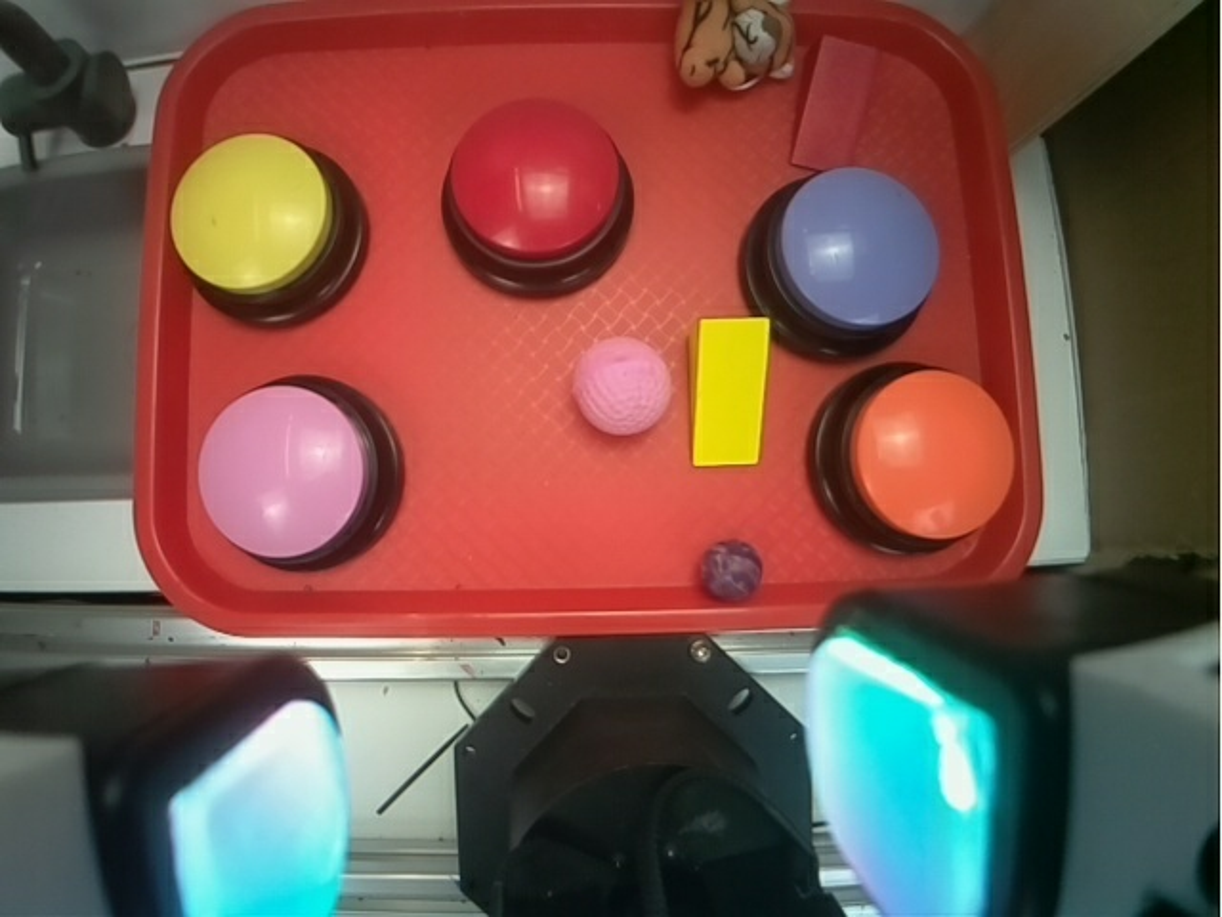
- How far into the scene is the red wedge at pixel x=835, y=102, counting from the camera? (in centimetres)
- 29.1 centimetres
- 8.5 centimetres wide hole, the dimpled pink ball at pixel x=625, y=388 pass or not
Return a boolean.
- True
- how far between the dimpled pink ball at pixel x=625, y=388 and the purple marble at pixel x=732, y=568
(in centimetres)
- 8.7 centimetres
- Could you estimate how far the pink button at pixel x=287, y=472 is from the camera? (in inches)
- 9.6 inches
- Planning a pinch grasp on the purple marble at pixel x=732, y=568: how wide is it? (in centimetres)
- 2.6 centimetres
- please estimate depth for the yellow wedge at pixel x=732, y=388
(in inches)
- 10.6 inches
